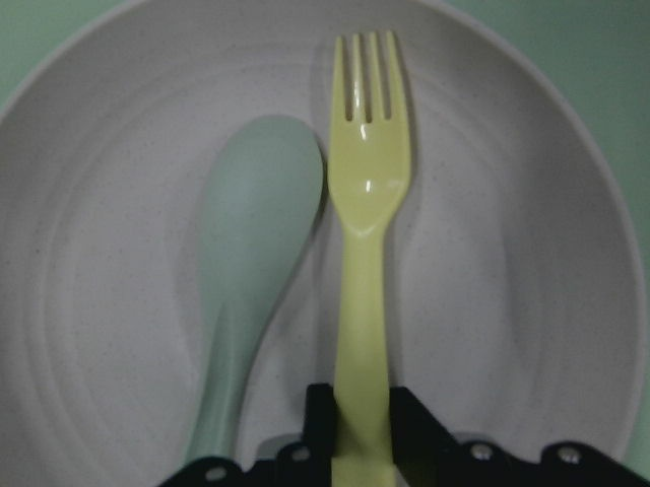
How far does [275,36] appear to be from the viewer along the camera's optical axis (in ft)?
0.476

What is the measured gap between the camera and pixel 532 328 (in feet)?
0.482

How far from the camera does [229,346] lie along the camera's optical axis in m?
0.154

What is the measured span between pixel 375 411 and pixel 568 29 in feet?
0.443

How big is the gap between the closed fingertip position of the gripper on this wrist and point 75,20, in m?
0.167

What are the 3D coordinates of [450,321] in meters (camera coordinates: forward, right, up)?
(0.154, 0.041, -0.025)

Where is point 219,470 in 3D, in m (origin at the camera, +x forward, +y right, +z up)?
(0.104, -0.024, -0.050)

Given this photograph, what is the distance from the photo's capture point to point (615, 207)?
0.437ft

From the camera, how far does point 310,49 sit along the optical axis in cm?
14.9

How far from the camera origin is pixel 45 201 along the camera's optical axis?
0.493ft

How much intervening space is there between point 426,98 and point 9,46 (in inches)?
5.71

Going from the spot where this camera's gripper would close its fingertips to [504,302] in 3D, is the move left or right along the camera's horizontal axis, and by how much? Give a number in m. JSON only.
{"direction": "right", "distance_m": 0.045}

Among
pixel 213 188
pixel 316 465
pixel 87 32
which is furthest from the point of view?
pixel 213 188

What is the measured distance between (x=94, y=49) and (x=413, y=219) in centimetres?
10.8

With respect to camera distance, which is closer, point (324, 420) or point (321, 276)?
point (324, 420)

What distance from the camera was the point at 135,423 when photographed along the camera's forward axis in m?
0.160

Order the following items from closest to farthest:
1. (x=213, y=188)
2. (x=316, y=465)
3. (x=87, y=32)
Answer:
1. (x=316, y=465)
2. (x=87, y=32)
3. (x=213, y=188)

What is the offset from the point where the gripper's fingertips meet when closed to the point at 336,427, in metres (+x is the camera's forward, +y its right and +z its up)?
(-0.017, -0.009, 0.002)

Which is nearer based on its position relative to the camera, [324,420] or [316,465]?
[316,465]

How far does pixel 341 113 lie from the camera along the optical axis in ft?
0.494

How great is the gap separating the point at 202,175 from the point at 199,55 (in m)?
0.037

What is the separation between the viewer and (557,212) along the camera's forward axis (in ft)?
0.452

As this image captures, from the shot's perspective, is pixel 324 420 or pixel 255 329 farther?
pixel 255 329

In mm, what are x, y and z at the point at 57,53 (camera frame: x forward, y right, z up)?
(129, -74, 53)

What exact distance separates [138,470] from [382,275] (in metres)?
0.107

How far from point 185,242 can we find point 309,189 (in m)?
0.046
